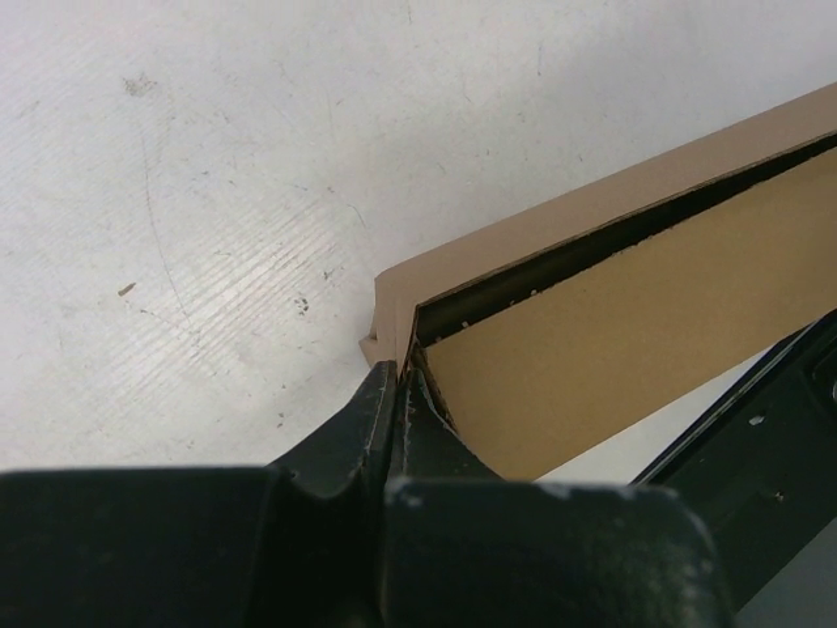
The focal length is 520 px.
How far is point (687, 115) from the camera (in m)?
0.395
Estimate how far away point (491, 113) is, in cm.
36.6
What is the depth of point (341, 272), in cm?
35.1
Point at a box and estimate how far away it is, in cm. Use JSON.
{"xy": [563, 321], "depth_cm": 19.5}
